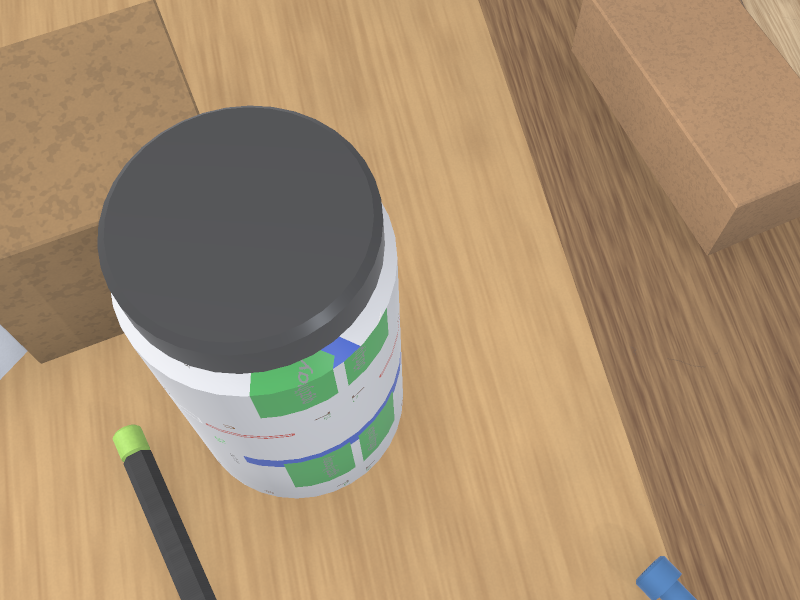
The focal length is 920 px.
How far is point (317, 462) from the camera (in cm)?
26.3
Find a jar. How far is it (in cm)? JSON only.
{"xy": [262, 293], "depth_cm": 19.4}
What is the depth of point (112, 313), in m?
0.312
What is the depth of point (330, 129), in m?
0.212
